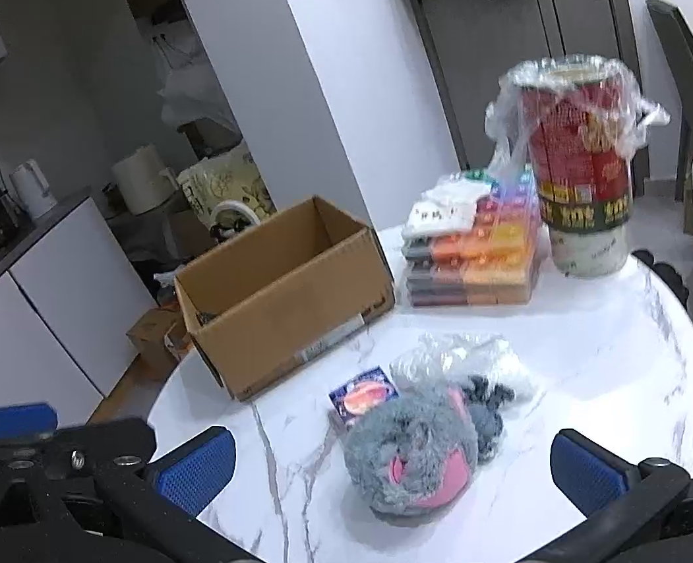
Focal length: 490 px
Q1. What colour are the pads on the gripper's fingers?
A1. Blue

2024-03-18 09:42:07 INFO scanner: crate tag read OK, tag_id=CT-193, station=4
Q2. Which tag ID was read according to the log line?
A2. CT-193

Q3. Could you check which is nearer to the camera, the grey plush at (411, 465) or pixel (43, 130)?
A3. It's the grey plush at (411, 465).

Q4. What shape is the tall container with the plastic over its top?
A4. It is a cylinder.

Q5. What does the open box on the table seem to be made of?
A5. Brown cardboard

